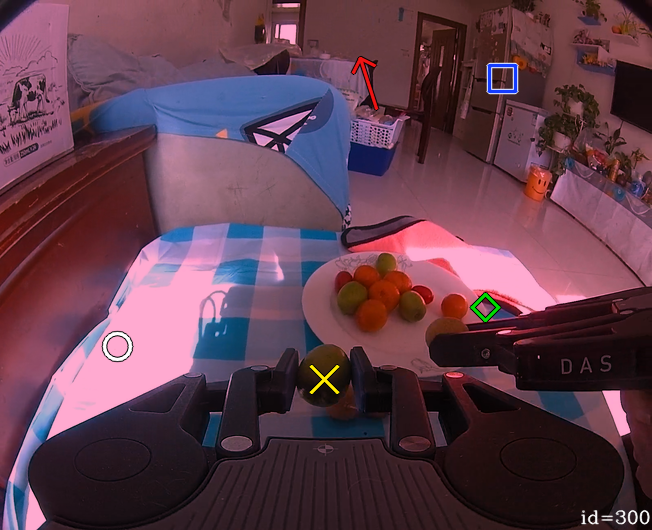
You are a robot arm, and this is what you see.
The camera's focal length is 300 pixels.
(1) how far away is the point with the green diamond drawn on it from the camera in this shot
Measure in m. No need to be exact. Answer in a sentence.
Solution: The distance from the camera to the point with the green diamond drawn on it comes out to 0.3 m.
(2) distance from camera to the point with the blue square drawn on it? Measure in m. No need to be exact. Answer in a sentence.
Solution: Relative to the camera, the point with the blue square drawn on it sits at a depth of 2.1 m.
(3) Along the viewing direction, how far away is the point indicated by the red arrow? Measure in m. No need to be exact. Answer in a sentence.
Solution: The point indicated by the red arrow has a depth from the camera of 3.6 m.
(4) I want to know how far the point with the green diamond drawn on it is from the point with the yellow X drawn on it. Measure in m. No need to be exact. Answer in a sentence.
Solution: Measured point to point, the point with the green diamond drawn on it and the point with the yellow X drawn on it are 0.3 m apart.
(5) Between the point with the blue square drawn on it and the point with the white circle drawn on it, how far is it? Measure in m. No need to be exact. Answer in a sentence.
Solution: The direct distance between the point with the white circle drawn on it and the point with the blue square drawn on it works out to 3.4 m.
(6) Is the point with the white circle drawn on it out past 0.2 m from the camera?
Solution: Yes
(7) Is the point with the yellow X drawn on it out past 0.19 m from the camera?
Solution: No
